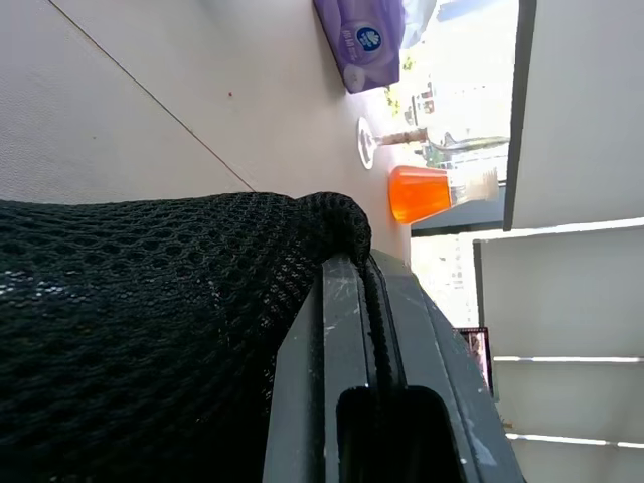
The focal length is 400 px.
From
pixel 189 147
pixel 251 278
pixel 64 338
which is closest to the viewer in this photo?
pixel 64 338

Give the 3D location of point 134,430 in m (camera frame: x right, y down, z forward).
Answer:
(-0.030, 0.030, 0.061)

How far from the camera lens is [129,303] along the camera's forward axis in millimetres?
67

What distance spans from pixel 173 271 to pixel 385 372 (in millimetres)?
43

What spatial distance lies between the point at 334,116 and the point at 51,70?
0.985 ft

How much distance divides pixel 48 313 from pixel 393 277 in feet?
0.199

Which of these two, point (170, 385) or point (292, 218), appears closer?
point (170, 385)

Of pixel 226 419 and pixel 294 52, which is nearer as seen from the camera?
pixel 226 419

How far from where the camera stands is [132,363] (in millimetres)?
63

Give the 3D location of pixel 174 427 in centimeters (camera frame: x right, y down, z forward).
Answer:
(-2.4, 3.1, 6.3)

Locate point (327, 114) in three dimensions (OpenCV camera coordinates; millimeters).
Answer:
(3, -120, 382)

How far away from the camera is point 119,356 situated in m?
0.063

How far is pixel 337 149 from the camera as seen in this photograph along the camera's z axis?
40.4 cm

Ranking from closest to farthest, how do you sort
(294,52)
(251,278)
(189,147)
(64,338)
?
(64,338) → (251,278) → (189,147) → (294,52)

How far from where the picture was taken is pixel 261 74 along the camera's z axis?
0.260 metres

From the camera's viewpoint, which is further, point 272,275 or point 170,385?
point 272,275

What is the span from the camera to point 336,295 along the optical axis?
2.95 inches

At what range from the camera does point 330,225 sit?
3.83 inches

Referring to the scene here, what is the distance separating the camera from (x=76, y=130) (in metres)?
0.134

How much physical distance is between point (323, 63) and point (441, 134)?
0.179 m

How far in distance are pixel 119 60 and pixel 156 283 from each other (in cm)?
12.1

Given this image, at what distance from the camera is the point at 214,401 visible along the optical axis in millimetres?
67
